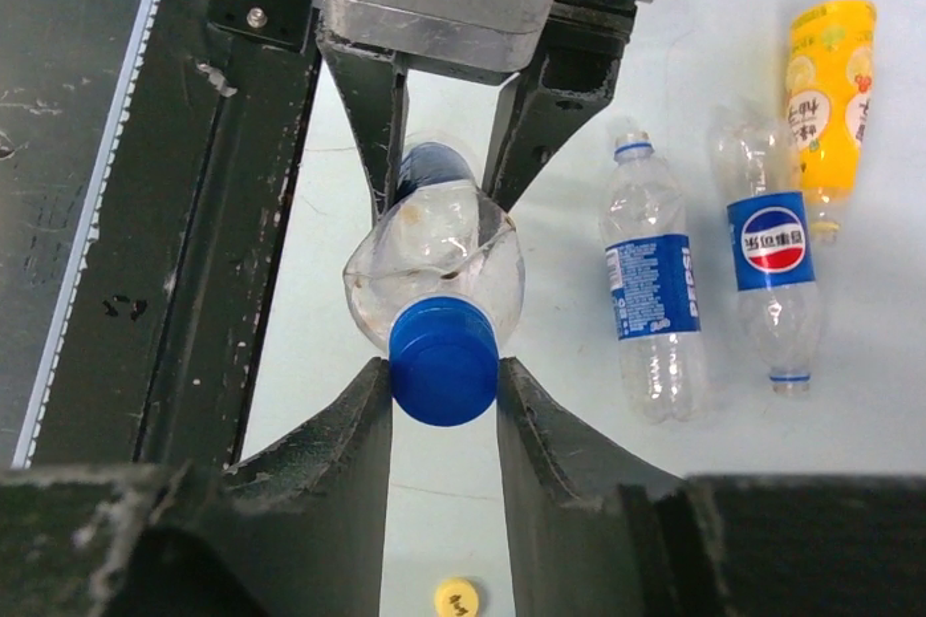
**If the picture were gradually cropped from its right side, which of the Pepsi bottle at pixel <756, 169> or the blue cap at pixel <443, 344> would survive longer? Answer in JSON.**
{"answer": "the blue cap"}

**Imagine walking toward the camera from a point far beyond both objects along its line of sight. Which would you reach second, the blue-labelled bottle at pixel <435, 264> or the Pepsi bottle at pixel <756, 169>? Answer in JSON.**
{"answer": "the blue-labelled bottle"}

**From the camera's view, is it untrue that the blue-labelled bottle at pixel <435, 264> is not to the left of the Pepsi bottle at pixel <756, 169>? Answer in JSON.**
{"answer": "yes"}

